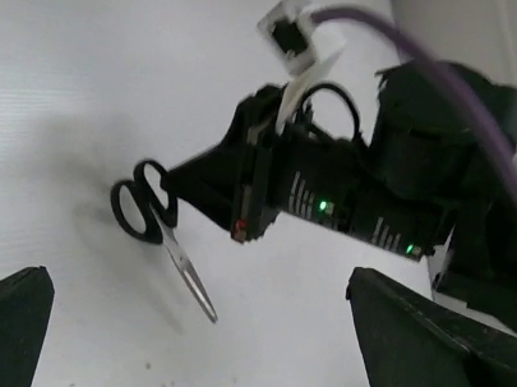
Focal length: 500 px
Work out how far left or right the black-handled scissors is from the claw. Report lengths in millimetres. Maybe 28 mm left.
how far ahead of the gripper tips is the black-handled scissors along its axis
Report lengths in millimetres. Still 170 mm.
